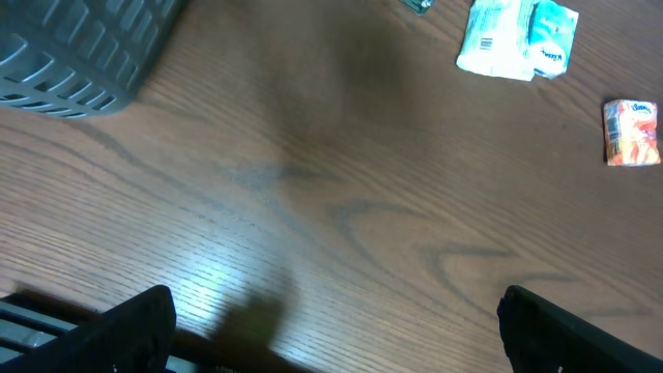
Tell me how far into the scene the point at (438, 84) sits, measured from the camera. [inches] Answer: I'd say 15 in.
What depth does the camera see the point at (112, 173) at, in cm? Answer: I'd estimate 30 cm.
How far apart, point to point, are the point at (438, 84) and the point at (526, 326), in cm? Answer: Around 33 cm.
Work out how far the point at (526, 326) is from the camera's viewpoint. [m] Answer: 0.08 m.
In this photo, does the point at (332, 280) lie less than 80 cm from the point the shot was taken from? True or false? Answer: true
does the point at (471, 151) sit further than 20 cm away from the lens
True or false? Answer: true
